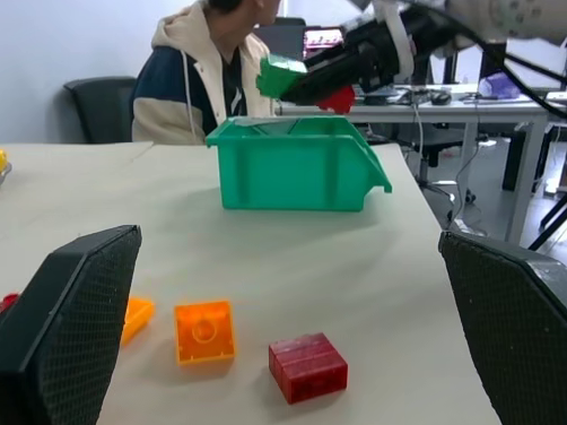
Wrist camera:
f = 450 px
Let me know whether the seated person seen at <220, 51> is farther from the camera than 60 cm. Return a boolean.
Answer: true
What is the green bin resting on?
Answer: A pale tabletop.
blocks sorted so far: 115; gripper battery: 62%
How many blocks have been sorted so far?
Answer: 115 blocks
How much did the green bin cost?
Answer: Can't tell from the photo.
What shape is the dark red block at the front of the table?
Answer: It is a rectangular block.
